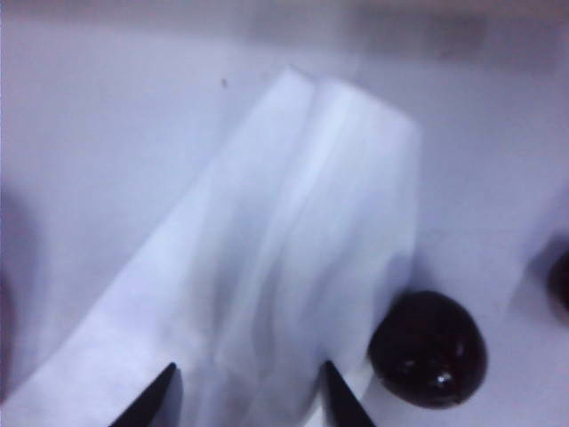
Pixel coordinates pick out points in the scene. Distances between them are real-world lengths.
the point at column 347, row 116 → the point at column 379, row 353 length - 7 cm
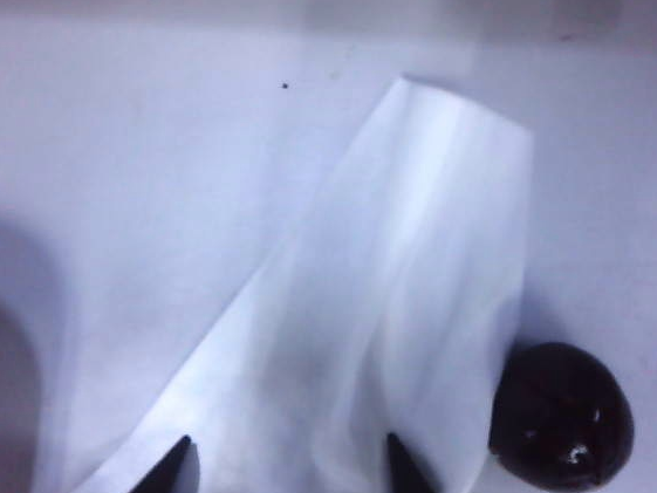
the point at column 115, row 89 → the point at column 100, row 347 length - 6 cm
